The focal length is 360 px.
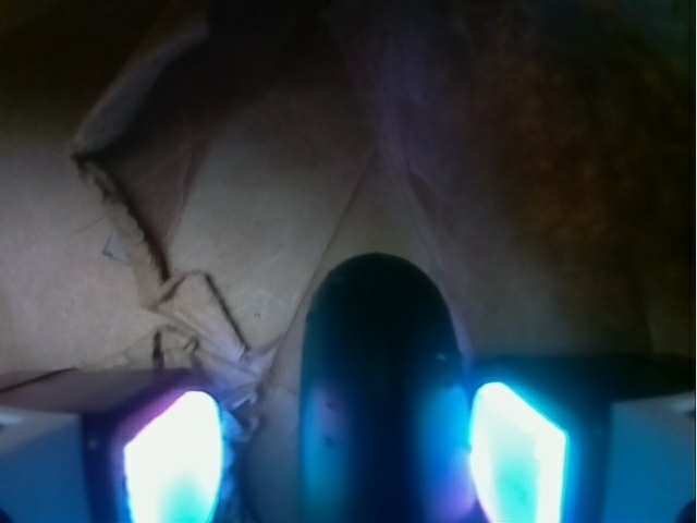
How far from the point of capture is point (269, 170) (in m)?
0.070

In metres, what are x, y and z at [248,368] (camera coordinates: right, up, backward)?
(-0.015, -0.019, -0.066)

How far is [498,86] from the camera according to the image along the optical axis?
0.072m

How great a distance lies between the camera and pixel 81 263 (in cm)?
6.5

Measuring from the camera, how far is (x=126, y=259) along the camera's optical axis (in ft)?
0.216

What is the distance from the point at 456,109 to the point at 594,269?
4.3 centimetres

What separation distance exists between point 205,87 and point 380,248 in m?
0.047

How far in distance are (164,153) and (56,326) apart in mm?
38

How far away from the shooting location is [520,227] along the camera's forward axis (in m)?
0.072

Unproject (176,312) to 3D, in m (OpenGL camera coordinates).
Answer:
(-0.028, -0.008, -0.066)

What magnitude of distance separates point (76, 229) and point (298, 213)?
0.042m

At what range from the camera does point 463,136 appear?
0.237 feet

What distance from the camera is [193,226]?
67 mm

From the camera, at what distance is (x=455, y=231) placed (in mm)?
73

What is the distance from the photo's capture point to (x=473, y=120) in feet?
0.237

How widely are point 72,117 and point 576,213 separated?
10.4cm

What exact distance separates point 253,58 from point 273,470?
0.079 metres

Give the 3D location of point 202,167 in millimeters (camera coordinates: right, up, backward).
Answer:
(-25, 19, -68)
